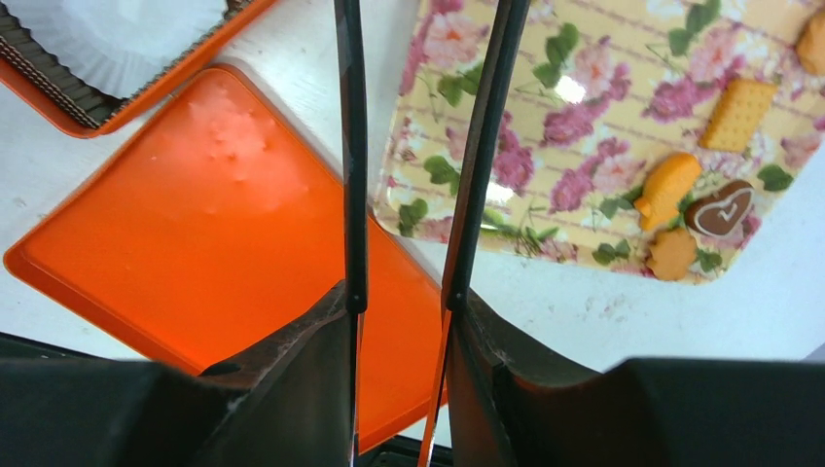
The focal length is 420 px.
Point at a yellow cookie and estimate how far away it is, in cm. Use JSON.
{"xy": [740, 111], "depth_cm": 27.5}
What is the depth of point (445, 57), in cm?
24.7
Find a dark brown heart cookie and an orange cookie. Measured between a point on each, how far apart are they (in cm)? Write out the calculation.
Dark brown heart cookie: at (714, 214), depth ≈ 31.6 cm
Orange cookie: at (671, 258), depth ≈ 32.5 cm
Offset in the image plane ≈ 4.4 cm
Depth offset = 32.5 - 31.6 = 0.9 cm
Total distance = √(offset in the image plane² + depth offset²) = √(4.4² + 0.9²) = 4.5 cm
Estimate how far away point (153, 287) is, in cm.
30.2
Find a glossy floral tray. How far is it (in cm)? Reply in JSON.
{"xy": [628, 65], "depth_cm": 26.0}
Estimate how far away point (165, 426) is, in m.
0.036
